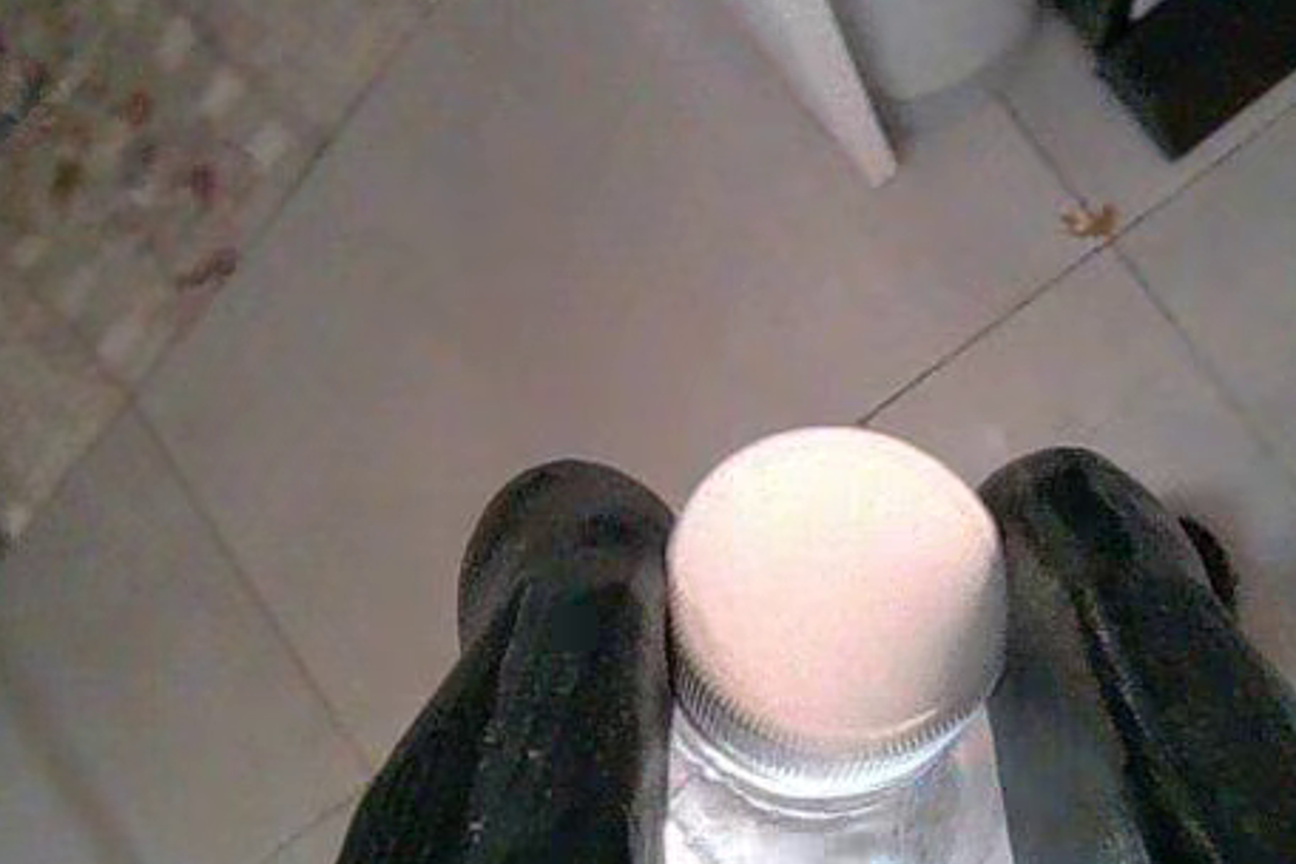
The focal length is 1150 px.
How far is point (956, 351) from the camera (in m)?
0.644
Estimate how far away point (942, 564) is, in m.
0.087
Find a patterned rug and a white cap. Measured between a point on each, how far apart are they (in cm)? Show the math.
Patterned rug: pixel (112, 7), depth ~ 79.3 cm
White cap: pixel (837, 567), depth ~ 8.7 cm
Gap across the image ~ 55.1 cm
Depth gap = 79.3 - 8.7 = 70.6 cm
Straight-line distance = sqrt(gap across the image**2 + depth gap**2) = sqrt(55.1**2 + 70.6**2) = 89.6 cm
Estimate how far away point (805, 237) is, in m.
0.663
